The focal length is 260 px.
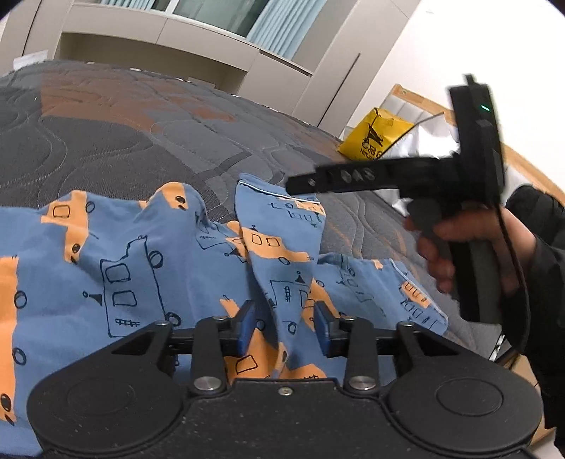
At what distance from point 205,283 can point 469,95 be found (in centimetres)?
22.3

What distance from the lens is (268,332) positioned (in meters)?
0.170

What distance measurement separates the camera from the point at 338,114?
75.71 inches

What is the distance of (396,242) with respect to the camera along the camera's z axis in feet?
1.628

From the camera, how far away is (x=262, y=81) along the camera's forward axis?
153.0 centimetres

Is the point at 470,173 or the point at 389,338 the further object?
the point at 470,173

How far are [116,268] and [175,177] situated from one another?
0.188 metres

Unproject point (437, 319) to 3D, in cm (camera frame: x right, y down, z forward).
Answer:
(18.8, 9.2, 28.9)

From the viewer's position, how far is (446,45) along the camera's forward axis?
4.058 ft

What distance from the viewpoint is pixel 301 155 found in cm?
67.6

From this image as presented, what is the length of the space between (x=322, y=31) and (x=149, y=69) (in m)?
1.310

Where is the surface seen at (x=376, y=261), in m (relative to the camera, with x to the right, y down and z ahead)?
(0.126, 0.021, 0.365)

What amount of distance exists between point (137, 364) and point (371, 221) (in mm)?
511

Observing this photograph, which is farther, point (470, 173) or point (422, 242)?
point (422, 242)

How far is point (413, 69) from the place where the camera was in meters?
1.480

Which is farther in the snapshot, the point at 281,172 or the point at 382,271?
the point at 281,172

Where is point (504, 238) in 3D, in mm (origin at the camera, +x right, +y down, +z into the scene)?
(146, -5, 135)

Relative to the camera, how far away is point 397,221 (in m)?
0.634

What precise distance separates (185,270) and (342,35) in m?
2.058

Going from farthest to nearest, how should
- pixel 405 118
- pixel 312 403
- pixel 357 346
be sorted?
pixel 405 118, pixel 357 346, pixel 312 403

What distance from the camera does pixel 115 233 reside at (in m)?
0.172

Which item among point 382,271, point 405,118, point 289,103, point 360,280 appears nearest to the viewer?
point 360,280

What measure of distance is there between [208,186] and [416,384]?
316 millimetres
